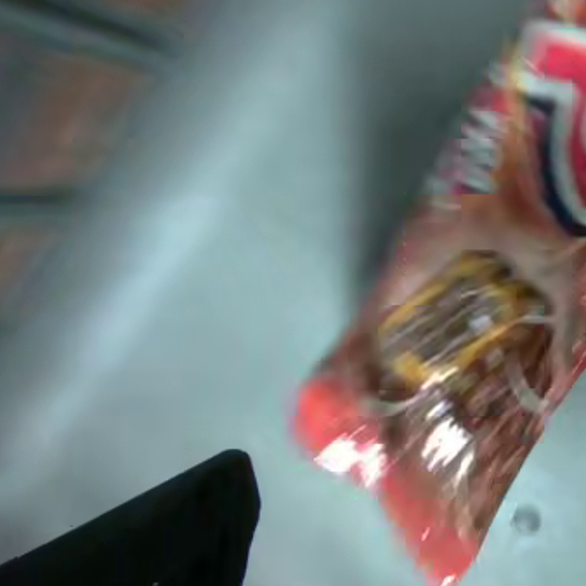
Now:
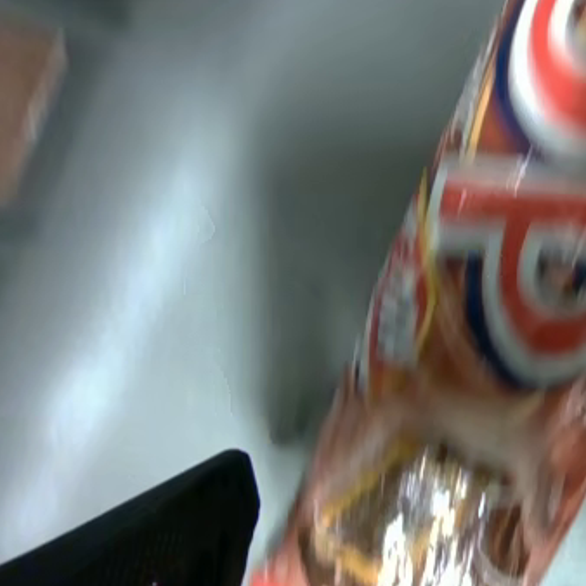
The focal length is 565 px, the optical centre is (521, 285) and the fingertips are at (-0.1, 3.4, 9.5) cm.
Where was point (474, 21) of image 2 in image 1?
out of view
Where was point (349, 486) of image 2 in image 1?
[415, 295]
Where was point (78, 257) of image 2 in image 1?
[216, 87]
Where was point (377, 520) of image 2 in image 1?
[435, 324]
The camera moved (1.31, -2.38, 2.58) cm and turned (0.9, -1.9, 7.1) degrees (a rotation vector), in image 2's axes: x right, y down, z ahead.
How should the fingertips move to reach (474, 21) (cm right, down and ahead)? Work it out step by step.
Same point in image 1: out of view, so can't triangulate
Depth by eye ≈ 8.6 cm
Right of the camera = (x - centre x) × depth / focal length = (474 - 521) × 8.6 / 565 = -0.7 cm
Down from the camera = (y - centre y) × depth / focal length = (21 - 285) × 8.6 / 565 = -4.0 cm
Offset = (right, down, depth) - fingertips = (-0.7, -4.0, 8.6) - (-0.1, 3.4, 9.5) = (-0.6, -7.4, -0.9) cm
If I closed now, would that point be between the fingertips? no
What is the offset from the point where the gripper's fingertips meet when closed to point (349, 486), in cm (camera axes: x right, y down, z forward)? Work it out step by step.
Same point in image 1: (415, 295)
Lens distortion: small
Without the rotation = (415, 295) rotated by (-0.9, 1.9, -7.1) degrees = (437, 316)
Parallax in y = 316 - 486 = -170 px
Pixels from centre = 316 - 285 = 31 px
Depth = (focal length × move down - pixels from centre × move ahead) / parallax = (565 × (-2.38) - 31 × 2.58) / (-170) = (-1344.7 - 79.98) / (-170) = -1424.68 / (-170) = 8.4 cm
Right of the camera = (x - centre x) × depth / focal length = (349 - 521) × 8.4 / 565 = -2.6 cm
Down from the camera = (y - centre y) × depth / focal length = (486 - 285) × 8.4 / 565 = 3.0 cm
Offset = (right, down, depth) - fingertips = (-2.6, 3.0, 8.4) - (-0.1, 3.4, 9.5) = (-2.5, -0.4, -1.1) cm
If I closed now, would that point be between the fingertips? maybe
